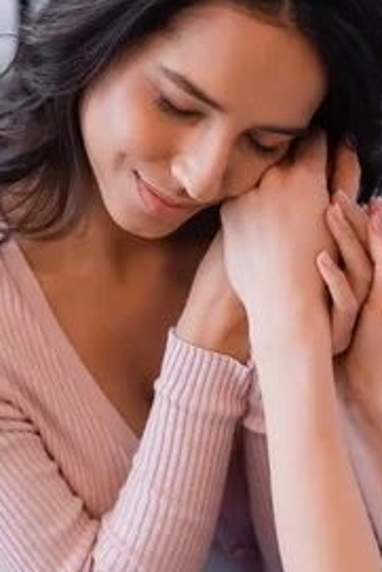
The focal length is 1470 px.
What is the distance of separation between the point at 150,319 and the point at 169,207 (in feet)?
0.62

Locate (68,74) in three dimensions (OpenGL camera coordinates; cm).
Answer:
(-9, 16, -109)

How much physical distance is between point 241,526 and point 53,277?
0.30 metres

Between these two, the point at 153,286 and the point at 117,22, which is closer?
the point at 117,22

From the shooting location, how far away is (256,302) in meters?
1.08

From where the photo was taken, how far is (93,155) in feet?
3.71

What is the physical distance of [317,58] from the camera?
1.05 metres

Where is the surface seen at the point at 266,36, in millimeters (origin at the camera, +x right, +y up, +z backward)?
(53, 174, -1025)

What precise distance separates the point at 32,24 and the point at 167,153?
153 mm

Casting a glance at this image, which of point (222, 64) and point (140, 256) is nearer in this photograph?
point (222, 64)

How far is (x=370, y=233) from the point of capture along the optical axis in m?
1.10

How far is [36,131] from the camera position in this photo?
1.15 meters

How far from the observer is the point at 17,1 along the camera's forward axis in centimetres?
244

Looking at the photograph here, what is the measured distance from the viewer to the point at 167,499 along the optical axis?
1.13m

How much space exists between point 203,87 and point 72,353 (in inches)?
10.7

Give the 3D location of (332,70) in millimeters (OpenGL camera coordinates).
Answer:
(103, 157, -1071)

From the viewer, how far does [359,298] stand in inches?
43.1

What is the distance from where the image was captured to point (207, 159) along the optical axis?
1054 millimetres

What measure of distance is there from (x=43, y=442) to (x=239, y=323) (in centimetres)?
19

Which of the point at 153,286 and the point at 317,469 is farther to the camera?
the point at 153,286

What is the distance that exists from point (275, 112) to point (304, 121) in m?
0.04
